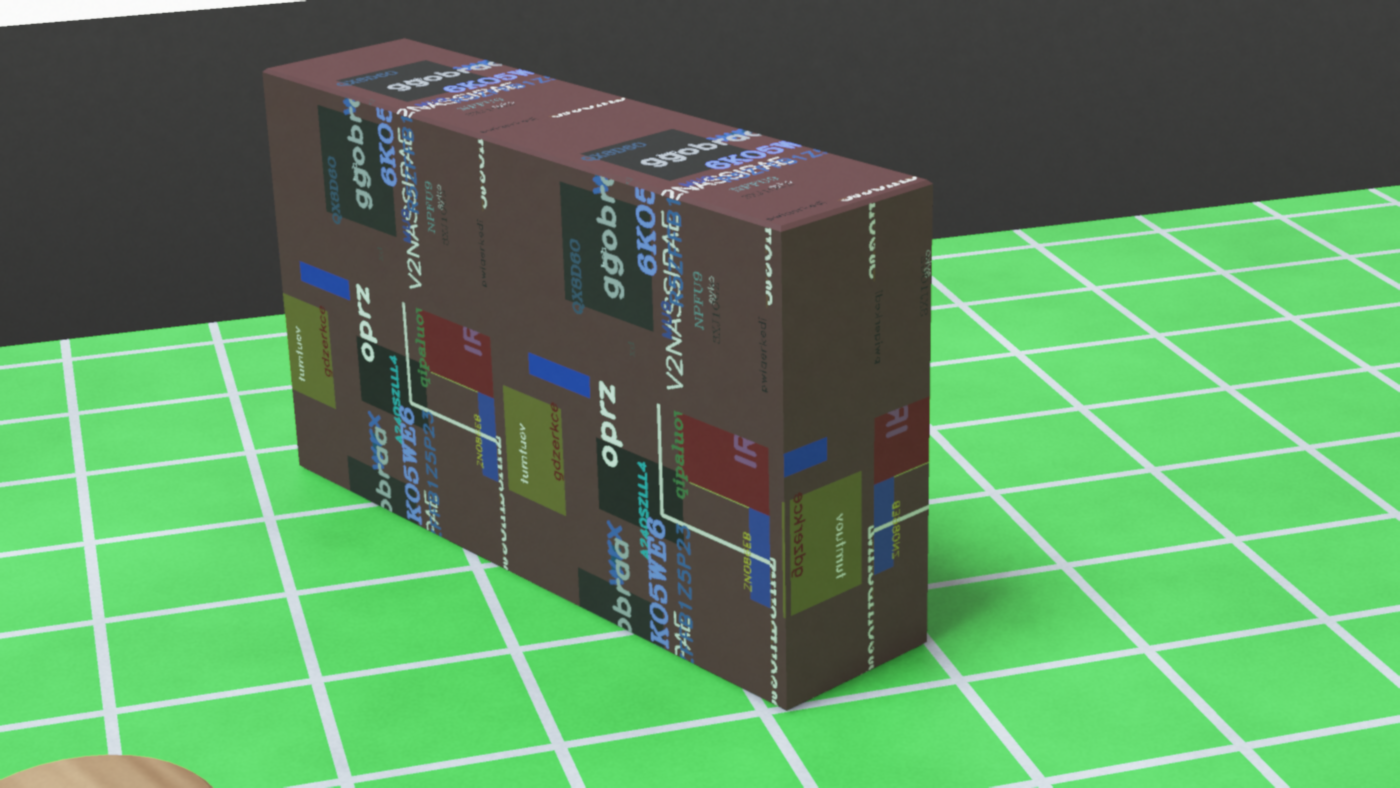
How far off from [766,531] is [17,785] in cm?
15.8

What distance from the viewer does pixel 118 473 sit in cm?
57.4

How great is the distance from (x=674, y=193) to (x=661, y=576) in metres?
0.080

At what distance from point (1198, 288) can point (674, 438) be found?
261mm

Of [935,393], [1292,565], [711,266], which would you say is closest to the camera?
[711,266]

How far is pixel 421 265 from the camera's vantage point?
512 millimetres

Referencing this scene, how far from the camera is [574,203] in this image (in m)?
0.466

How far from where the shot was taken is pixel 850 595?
46.4 cm

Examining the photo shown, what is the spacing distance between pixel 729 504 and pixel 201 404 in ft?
0.677

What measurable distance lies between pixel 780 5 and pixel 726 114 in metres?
0.780

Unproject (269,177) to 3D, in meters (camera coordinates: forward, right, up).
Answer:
(3.644, -0.648, 0.326)

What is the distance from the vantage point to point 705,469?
1.503ft

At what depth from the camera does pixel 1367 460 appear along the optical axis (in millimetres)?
564

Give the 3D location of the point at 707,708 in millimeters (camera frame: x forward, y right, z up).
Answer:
(463, 1, -60)

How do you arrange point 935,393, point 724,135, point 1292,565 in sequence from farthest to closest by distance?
1. point 935,393
2. point 1292,565
3. point 724,135

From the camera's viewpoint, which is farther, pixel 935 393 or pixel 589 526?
pixel 935 393

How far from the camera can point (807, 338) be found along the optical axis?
436 mm

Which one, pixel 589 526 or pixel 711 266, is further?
pixel 589 526

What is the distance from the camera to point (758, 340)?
17.18 inches

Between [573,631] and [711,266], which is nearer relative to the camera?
[711,266]

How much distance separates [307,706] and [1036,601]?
0.150m

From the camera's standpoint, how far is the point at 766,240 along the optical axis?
0.427 metres

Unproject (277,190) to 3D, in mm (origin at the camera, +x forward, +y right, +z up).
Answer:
(547, -96, 46)
